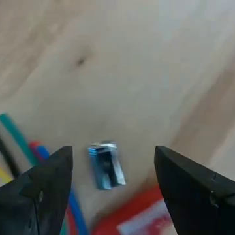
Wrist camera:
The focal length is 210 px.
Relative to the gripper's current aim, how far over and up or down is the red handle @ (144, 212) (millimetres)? right: 18 mm, then down: 39 mm
